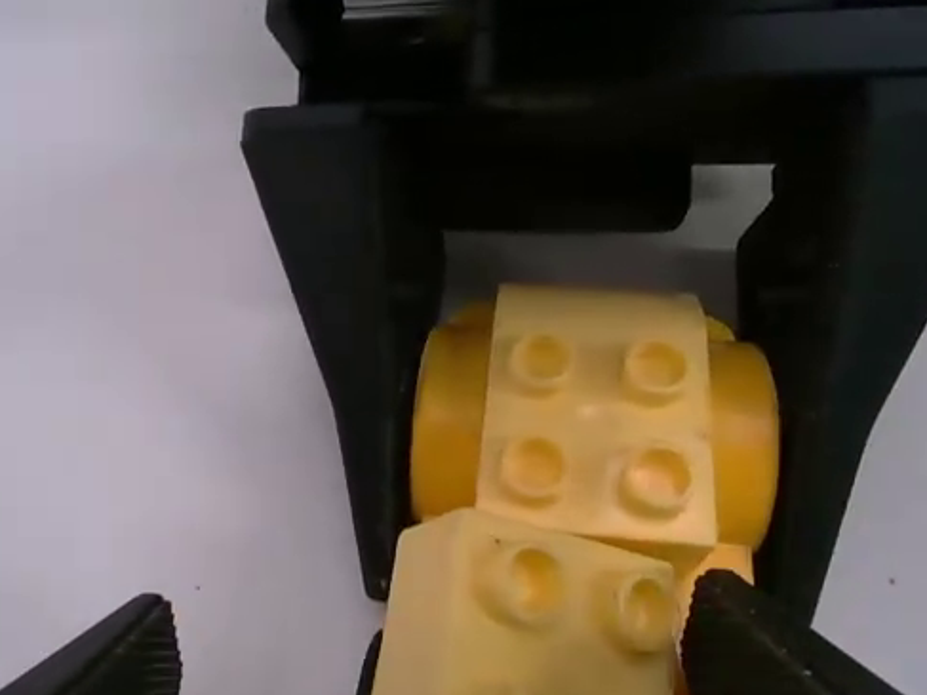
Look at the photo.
Query: distance camera the pale yellow block located at x=524, y=673
Report lengths in centimeters. A rough figure will do. Format: JSON
Result: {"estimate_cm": 9}
Query: How far to the side of the end effector does the pale yellow block located at x=524, y=673 lie? Report lengths in centimeters. A rough figure will do. Format: JSON Positive means right.
Result: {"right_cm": 1}
